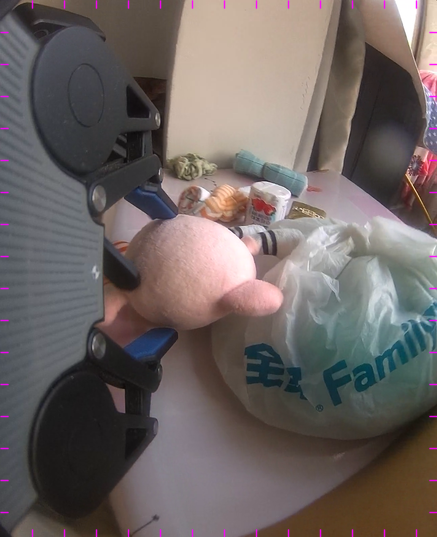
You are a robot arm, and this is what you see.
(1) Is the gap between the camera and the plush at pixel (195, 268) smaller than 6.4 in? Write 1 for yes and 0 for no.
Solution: 1
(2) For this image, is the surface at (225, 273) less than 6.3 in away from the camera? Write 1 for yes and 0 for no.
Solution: 1
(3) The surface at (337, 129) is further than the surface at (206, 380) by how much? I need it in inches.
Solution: 12.1 in.
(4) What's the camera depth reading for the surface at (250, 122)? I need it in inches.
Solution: It's roughly 18.5 in from the lens.
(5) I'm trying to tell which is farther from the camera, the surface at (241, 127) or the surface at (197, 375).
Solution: The surface at (241, 127) sits farther back.
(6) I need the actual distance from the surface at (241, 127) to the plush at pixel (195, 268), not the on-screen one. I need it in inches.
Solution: Just about 18.9 in.
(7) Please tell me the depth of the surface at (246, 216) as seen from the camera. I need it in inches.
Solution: Its depth is about 13.3 in.
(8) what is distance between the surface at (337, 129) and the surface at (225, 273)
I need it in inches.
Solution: About 23.2 in apart.
